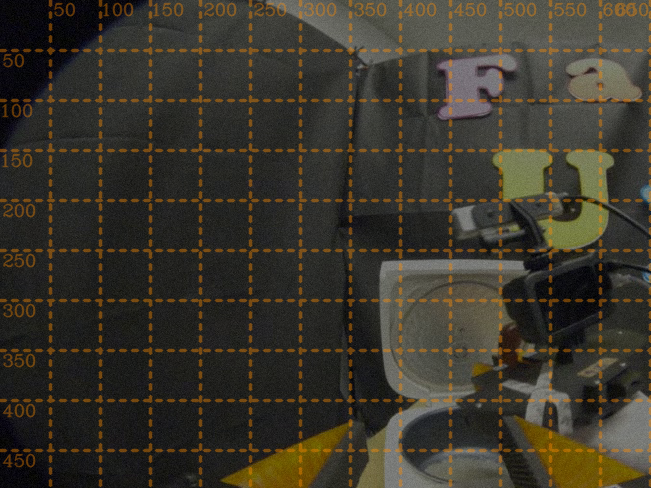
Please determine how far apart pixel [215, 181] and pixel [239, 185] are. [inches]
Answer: approx. 3.0 in
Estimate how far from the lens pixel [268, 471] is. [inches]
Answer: approx. 3.5 in
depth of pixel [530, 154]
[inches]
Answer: approx. 29.8 in
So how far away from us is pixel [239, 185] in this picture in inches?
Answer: approx. 32.6 in
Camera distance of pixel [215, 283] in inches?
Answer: approx. 30.0 in
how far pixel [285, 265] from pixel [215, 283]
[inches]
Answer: approx. 9.2 in
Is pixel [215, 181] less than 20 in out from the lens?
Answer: no
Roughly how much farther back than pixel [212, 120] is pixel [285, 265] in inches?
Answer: approx. 6.4 in
